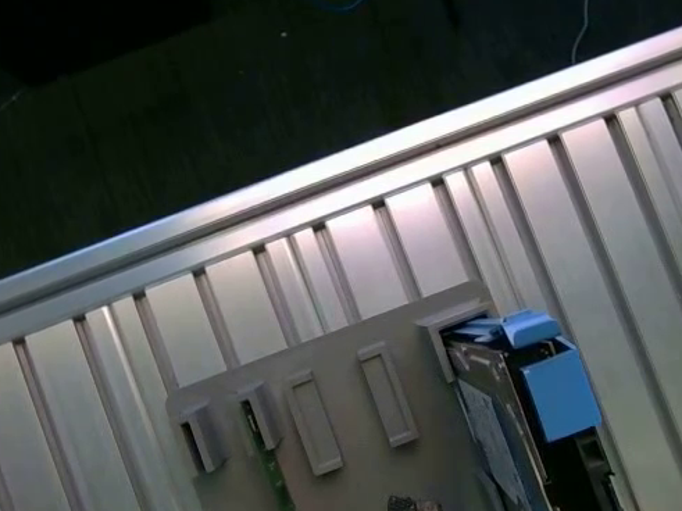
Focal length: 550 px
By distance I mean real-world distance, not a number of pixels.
**Question:** If I drew a straight line from pixel (486, 353) to pixel (202, 464), how long would it be? Tell me briefly.
**Answer:** Straight line: 7.3 inches.

**Question:** In terms of distance to the camera, which is greater: pixel (363, 299) or pixel (290, 20)? Tell me briefly.
**Answer:** That's pixel (290, 20).

**Question:** how far away is pixel (228, 104) from the camera in this shot
Tell me briefly.
**Answer:** It's roughly 49.5 inches from the lens.

**Question:** how far apart pixel (74, 142) and pixel (363, 299)
Tell me briefly.
**Answer:** Approximately 45.0 inches.

**Question:** Could you estimate how far pixel (202, 464) is from the camera? Tell me briefly.
**Answer:** It's roughly 12.1 inches from the lens.

**Question:** What's the camera depth reading for pixel (486, 353)? Tell me briefly.
**Answer:** Its depth is about 8.3 inches.

